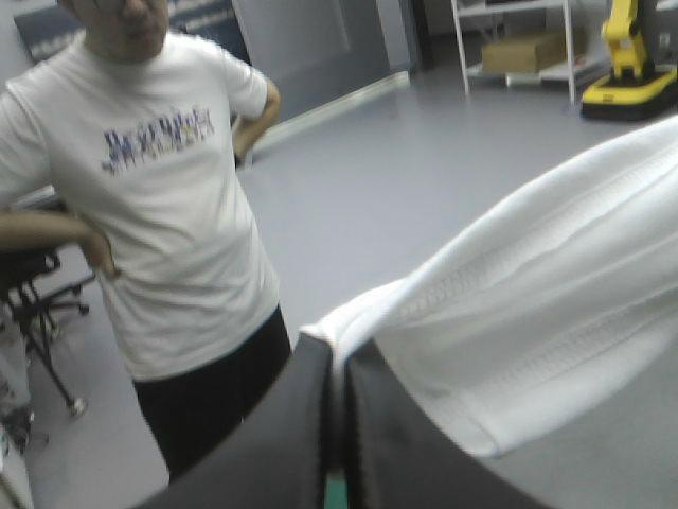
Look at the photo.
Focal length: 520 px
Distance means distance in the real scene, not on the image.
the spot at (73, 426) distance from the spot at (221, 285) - 2.01 meters
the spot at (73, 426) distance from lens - 2.61 meters
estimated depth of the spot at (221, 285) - 1.13 meters
